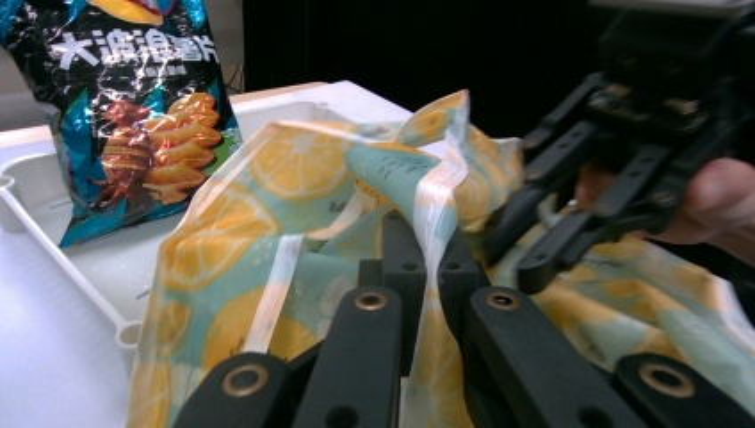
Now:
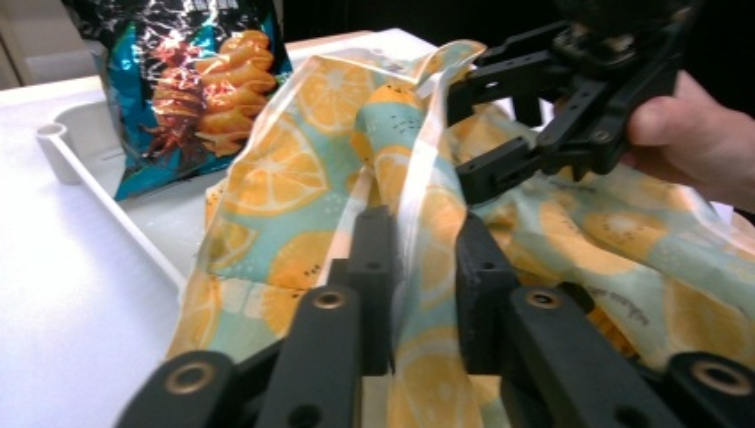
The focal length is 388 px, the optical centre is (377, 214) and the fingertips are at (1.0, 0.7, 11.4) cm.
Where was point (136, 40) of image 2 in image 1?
[88, 103]
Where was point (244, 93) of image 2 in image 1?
[190, 148]
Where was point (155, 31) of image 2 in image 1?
[107, 95]
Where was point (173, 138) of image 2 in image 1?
[120, 189]
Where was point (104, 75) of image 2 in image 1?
[55, 133]
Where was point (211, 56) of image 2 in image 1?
[159, 116]
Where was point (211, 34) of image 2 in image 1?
[160, 97]
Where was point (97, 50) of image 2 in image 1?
[50, 111]
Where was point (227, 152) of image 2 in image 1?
[173, 200]
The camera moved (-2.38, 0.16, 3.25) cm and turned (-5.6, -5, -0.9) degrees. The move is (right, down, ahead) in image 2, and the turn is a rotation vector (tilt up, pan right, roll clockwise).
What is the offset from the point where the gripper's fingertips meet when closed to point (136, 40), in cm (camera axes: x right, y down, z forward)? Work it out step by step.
Same point in image 1: (88, 103)
Lens distortion: small
Without the rotation = (88, 103) rotated by (5.6, 5, 0.9) degrees = (131, 64)
Parallax in y = 64 - 40 = 24 px
Pixels from centre = 64 - 214 = -150 px
Depth = (focal length * move down - pixels from centre * move ahead) / parallax = (388 * 0.16 - (-150) * 3.25) / 24 = (62.08 - (-487.5)) / 24 = 549.58 / 24 = 22.9 cm
Right of the camera ~ -14.4 cm
Down from the camera ~ -10.4 cm
From the fingertips = (right, down, depth) - fingertips = (-14.4, -10.4, 22.9) - (1.0, 0.7, 11.4) = (-15.4, -11.1, 11.5) cm
Would closing now pinch that exact spot? no
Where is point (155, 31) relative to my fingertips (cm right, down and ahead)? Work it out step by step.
Same point in image 1: (107, 95)
Lens distortion: small
Without the rotation = (107, 95) rotated by (5.6, 5, 0.9) degrees = (148, 56)
Parallax in y = 56 - 31 = 25 px
Pixels from centre = 56 - 214 = -158 px
Depth = (focal length * move down - pixels from centre * move ahead) / parallax = (388 * 0.16 - (-158) * 3.25) / 25 = (62.08 - (-513.5)) / 25 = 575.58 / 25 = 23.0 cm
Right of the camera ~ -13.3 cm
Down from the camera ~ -11.0 cm
From the fingertips = (right, down, depth) - fingertips = (-13.3, -11.0, 23.0) - (1.0, 0.7, 11.4) = (-14.3, -11.7, 11.6) cm
Would closing now pinch that exact spot? no
